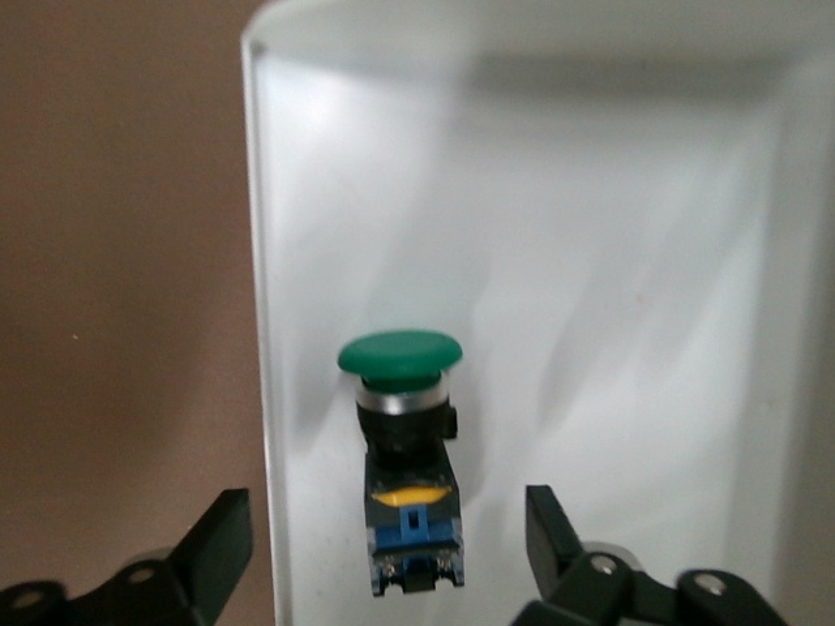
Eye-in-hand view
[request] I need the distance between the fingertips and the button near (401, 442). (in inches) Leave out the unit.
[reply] 1.9
